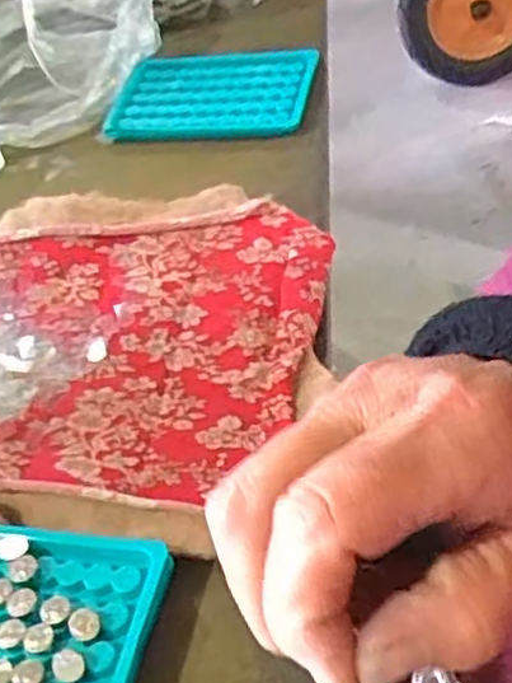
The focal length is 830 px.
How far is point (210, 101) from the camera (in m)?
0.553
